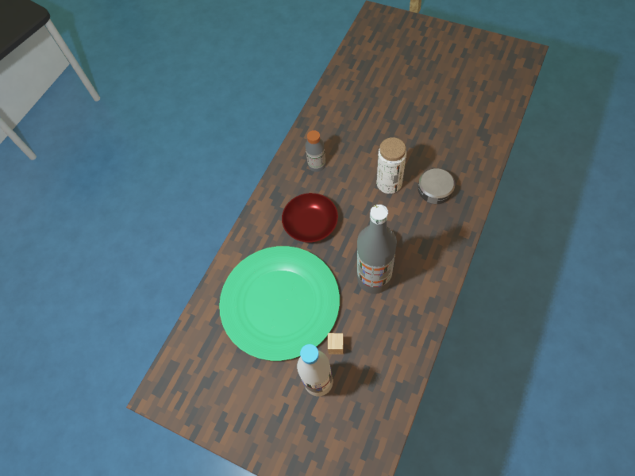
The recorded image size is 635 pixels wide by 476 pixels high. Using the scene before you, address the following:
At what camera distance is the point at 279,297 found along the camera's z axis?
1163 mm

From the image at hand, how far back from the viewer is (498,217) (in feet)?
6.343

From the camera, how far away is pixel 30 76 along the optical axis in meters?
2.277

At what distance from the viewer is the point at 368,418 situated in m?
1.038

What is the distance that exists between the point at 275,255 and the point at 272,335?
18.6 cm

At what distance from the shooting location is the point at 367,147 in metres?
1.336

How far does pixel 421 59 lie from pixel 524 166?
31.33 inches

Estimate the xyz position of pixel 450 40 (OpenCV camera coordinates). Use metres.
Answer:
(0.380, -0.566, 1.485)

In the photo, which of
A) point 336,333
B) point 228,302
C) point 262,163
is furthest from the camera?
point 262,163

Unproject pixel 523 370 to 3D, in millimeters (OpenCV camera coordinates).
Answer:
(665, 429, 1678)

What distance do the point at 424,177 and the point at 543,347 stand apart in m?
0.841

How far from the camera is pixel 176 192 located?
6.836ft

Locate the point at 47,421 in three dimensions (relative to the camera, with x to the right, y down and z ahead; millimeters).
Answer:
(-889, 604, 1710)

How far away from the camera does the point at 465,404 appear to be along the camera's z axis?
1644 millimetres

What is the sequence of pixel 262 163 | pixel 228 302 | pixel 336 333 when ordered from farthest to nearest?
pixel 262 163
pixel 228 302
pixel 336 333

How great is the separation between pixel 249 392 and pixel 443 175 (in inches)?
26.14

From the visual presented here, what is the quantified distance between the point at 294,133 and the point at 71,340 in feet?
3.686

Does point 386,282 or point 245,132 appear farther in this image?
point 245,132

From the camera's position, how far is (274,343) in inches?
43.73

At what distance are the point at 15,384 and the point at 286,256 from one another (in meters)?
1.209

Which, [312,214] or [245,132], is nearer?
[312,214]

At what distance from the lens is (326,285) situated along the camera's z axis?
115.9 centimetres
